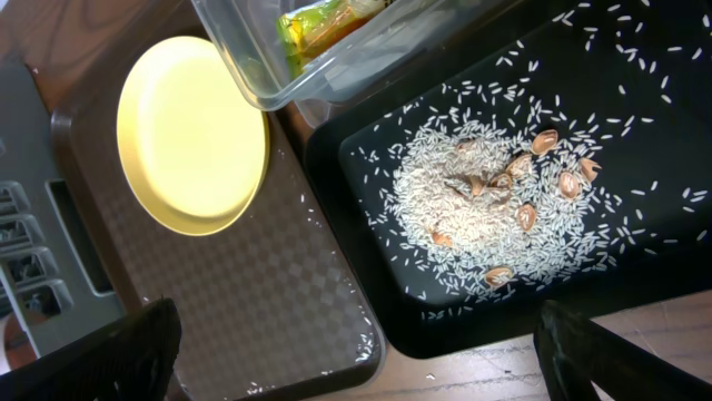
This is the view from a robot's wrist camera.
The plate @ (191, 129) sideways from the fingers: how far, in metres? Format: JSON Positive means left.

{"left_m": 0.161}

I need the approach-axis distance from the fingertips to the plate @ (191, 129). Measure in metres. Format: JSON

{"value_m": 0.280}

